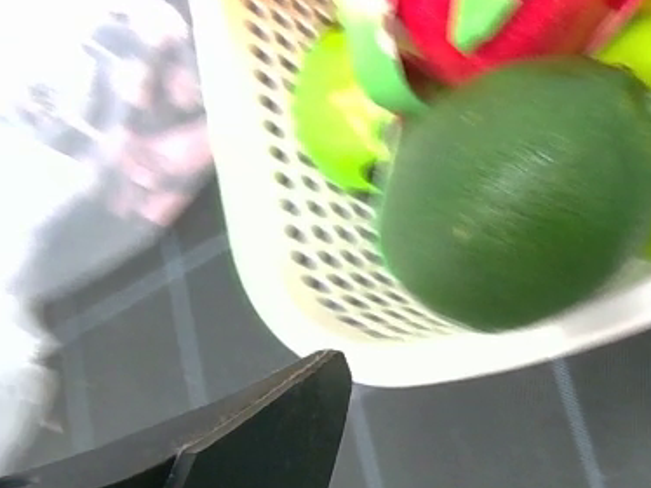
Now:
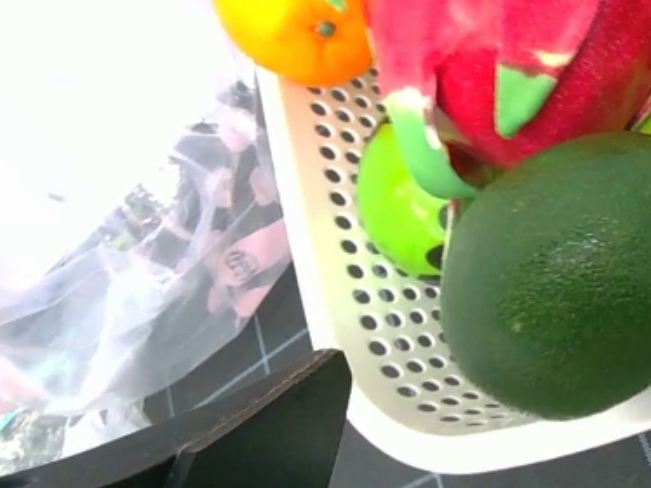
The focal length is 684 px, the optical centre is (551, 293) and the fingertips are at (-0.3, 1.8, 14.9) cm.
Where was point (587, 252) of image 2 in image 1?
[537, 166]
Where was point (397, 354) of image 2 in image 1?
[323, 267]
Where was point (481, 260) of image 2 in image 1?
[428, 169]
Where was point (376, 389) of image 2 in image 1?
[301, 299]
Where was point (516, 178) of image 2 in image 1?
[470, 92]
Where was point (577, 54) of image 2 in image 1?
out of view
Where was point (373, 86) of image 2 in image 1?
out of view
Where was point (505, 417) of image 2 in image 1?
[432, 331]
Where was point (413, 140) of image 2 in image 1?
[366, 46]
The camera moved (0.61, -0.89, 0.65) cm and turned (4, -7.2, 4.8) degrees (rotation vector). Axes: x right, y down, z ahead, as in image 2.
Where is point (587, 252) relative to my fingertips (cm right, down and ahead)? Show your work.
In image 1: (537, 166)
Lens distortion: small
Without the rotation = (537, 166) rotated by (-4, 7.2, -4.8) degrees = (614, 212)
Shift in y = 212 - 252 = -40 px
Pixels from centre = 212 - 293 = -81 px
Depth = (focal length * move down - pixels from centre * move ahead) / shift = (684 * (-0.89) - (-81) * 0.65) / (-40) = (-608.76 - (-52.65)) / (-40) = -556.11 / (-40) = 13.9 cm
Right of the camera = (x - centre x) * depth / focal length = (587 - 551) * 13.9 / 684 = 0.7 cm
Down from the camera = (y - centre y) * depth / focal length = (252 - 293) * 13.9 / 684 = -0.8 cm
From the fingertips = (right, down, depth) - fingertips = (0.7, -0.8, 13.9) - (-0.3, 1.8, 14.9) = (1.0, -2.6, -1.0) cm
Between the fingers? no
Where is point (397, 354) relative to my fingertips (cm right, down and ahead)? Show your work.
In image 1: (323, 267)
Lens distortion: small
Without the rotation = (323, 267) rotated by (-4, 7.2, -4.8) degrees = (416, 330)
Shift in y = 330 - 354 = -24 px
Pixels from centre = 330 - 293 = 37 px
Depth = (focal length * move down - pixels from centre * move ahead) / shift = (684 * (-0.89) - 37 * 0.65) / (-24) = (-608.76 - 24.05) / (-24) = -632.81 / (-24) = 26.4 cm
Right of the camera = (x - centre x) * depth / focal length = (397 - 551) * 26.4 / 684 = -5.9 cm
Down from the camera = (y - centre y) * depth / focal length = (354 - 293) * 26.4 / 684 = 2.4 cm
From the fingertips = (right, down, depth) - fingertips = (-5.9, 2.4, 26.4) - (-0.3, 1.8, 14.9) = (-5.6, 0.6, 11.5) cm
Between the fingers? no
